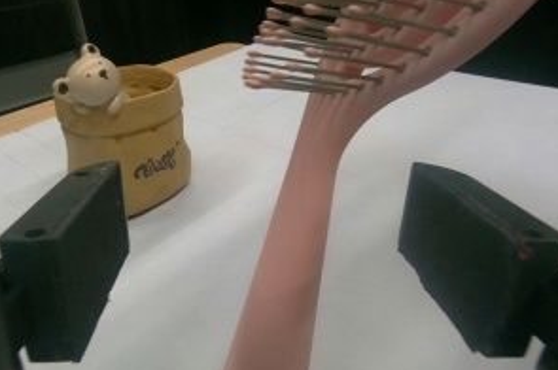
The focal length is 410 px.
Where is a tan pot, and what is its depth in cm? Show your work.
Location: (137, 138)
Edge pixels: (69, 154), (182, 129)
Apparent size = sqrt((182 - 69)**2 + (154 - 129)**2) = 116 px
True size ~ 7.2 cm
Distance from the camera = focal length * true size / apparent size = 410 * 7.2 / 116 = 25.4 cm
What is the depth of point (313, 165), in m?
0.109
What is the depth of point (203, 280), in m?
0.227
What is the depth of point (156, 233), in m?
0.261
